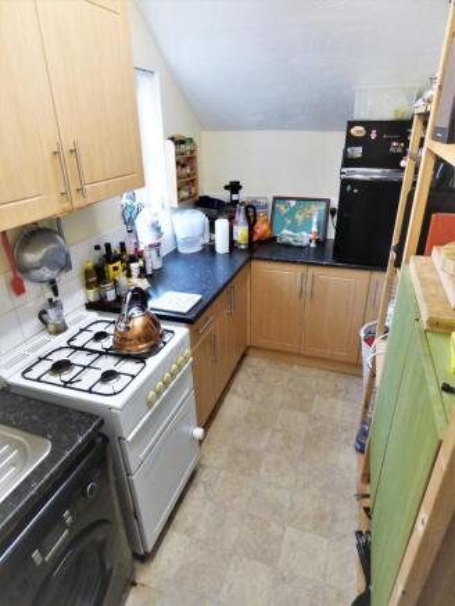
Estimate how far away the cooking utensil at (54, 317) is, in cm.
159.5
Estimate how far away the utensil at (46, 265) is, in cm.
152.9
